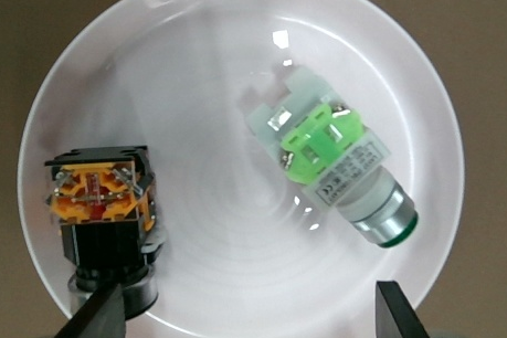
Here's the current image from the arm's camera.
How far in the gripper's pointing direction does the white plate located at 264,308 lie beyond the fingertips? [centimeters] 3.8 centimeters
